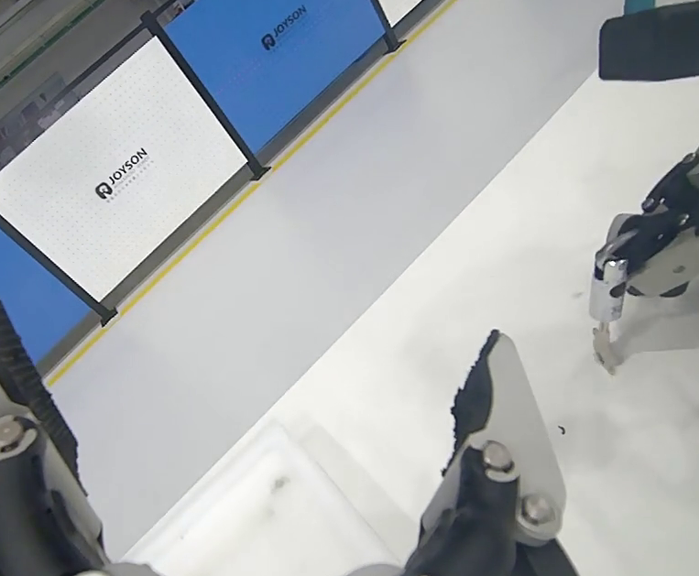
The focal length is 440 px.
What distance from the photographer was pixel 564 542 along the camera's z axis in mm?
275

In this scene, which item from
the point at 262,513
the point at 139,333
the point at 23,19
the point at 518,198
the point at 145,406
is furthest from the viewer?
the point at 23,19

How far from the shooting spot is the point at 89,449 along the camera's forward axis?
5.715ft

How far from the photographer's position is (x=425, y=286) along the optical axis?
50.4cm

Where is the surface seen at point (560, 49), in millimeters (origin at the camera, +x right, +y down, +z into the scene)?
(955, -1088, 2227)

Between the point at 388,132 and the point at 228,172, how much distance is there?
1.067 meters

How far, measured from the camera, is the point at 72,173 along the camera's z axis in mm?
2311

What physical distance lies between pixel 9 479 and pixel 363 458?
1.118ft

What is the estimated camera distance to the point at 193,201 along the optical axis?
2765 millimetres

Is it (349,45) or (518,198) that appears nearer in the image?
(518,198)

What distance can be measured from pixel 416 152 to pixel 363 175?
27.5 centimetres

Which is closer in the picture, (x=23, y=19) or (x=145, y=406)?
(x=145, y=406)

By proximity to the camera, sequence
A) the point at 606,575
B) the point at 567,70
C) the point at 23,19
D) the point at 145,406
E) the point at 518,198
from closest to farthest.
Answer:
1. the point at 606,575
2. the point at 518,198
3. the point at 145,406
4. the point at 567,70
5. the point at 23,19

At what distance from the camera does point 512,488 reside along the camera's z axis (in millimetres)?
86

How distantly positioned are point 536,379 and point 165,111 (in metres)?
2.760

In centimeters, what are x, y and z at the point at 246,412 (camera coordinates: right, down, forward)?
(-34.8, 43.0, 146.1)

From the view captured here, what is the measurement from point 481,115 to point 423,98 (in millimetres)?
554

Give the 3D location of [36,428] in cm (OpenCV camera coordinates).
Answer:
(-6.3, 2.9, 7.7)

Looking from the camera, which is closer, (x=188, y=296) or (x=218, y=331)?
(x=218, y=331)

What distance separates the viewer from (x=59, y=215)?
2.314 metres

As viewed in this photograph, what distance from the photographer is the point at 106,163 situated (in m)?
2.407

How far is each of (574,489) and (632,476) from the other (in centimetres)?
3.3

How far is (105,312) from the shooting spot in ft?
8.420
